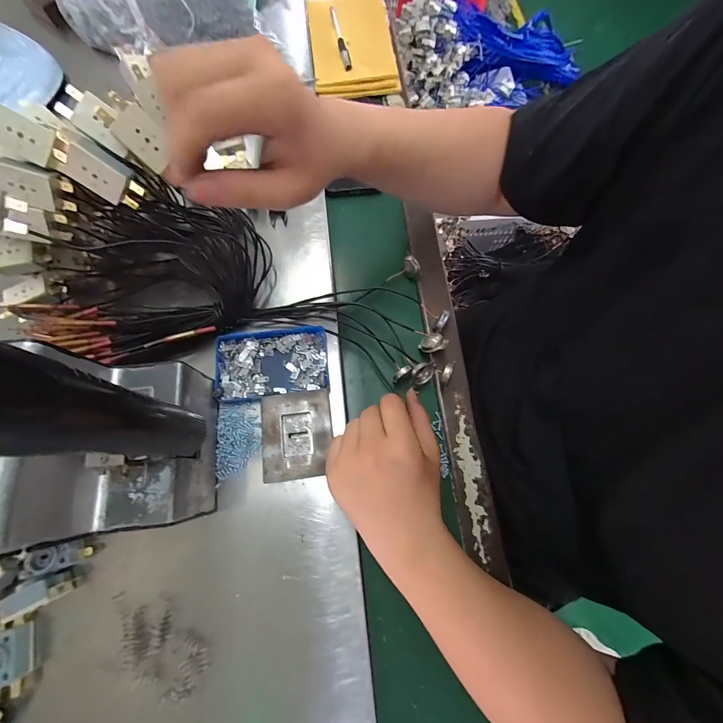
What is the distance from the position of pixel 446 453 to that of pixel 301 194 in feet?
0.903

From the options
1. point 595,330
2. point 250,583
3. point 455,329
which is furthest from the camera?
point 455,329

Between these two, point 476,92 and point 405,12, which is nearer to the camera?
point 476,92

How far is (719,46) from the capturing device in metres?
0.167

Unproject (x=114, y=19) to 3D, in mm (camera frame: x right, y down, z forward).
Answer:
(-354, -489, 466)

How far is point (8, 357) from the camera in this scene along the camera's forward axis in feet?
0.350

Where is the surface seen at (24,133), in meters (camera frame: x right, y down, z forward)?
(-0.246, -0.166, 0.238)

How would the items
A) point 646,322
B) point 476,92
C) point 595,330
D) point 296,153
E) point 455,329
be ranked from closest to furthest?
point 296,153
point 646,322
point 595,330
point 455,329
point 476,92

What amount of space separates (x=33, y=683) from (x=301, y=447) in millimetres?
291

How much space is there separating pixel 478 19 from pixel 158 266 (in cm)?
134.1

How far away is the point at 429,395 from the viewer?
366 millimetres

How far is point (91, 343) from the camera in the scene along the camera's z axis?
318 mm

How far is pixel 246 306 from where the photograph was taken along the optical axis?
1.143 ft

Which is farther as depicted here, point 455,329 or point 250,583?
point 455,329

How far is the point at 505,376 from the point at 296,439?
21.8 centimetres

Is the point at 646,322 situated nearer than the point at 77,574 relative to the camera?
Yes

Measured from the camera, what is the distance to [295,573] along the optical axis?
11.34 inches

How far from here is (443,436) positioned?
1.137 ft

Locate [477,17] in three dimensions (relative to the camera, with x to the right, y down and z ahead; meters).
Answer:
(0.371, -1.101, 1.044)

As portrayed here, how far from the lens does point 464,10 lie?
3.329 feet

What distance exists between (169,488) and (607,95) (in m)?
0.417

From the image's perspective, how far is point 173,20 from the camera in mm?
454

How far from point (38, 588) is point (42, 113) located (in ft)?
1.302
